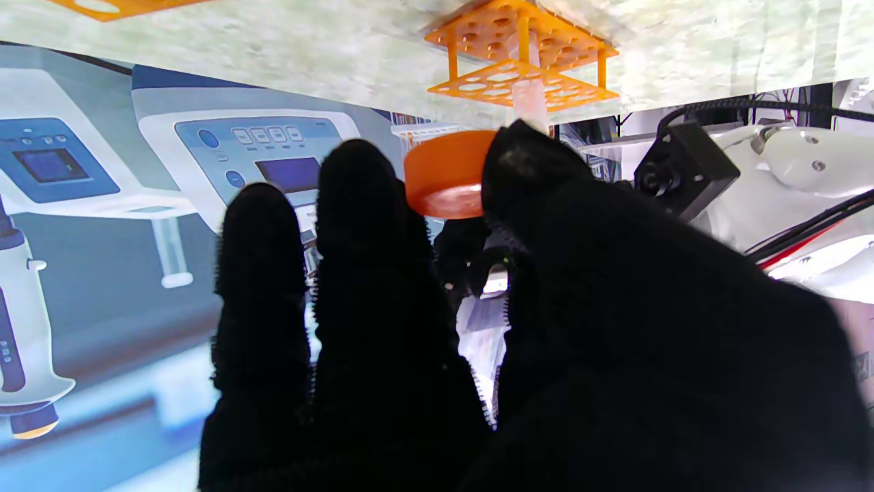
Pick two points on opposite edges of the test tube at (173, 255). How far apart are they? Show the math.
Physical size ≈ 9.7 cm
Endpoints: (167, 218), (178, 286)
Size in pixels = √((178 − 167)² + (286 − 218)²) = 69 px
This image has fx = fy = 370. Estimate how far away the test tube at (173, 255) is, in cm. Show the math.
Depth = focal length × physical size ÷ size in pixels = 370 × 9.7 ÷ 69 = 52.0 cm
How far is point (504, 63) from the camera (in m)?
0.303
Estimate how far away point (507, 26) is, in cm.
32.8
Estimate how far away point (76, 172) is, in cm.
45.1
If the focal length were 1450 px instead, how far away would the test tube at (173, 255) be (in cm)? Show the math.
Depth = focal length × physical size ÷ size in pixels = 1450 × 9.7 ÷ 69 = 203.8 cm
